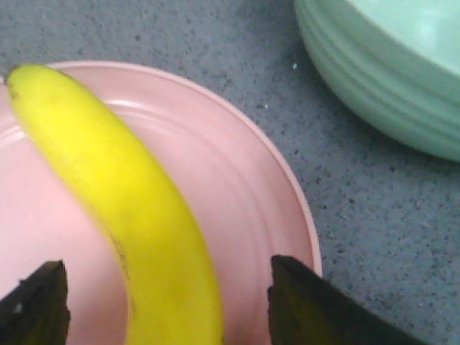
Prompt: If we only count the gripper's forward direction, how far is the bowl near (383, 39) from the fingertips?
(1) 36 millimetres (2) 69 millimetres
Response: 2

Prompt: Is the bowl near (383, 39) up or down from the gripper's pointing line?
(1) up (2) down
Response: 1

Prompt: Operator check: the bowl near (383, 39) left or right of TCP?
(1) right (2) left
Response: 1

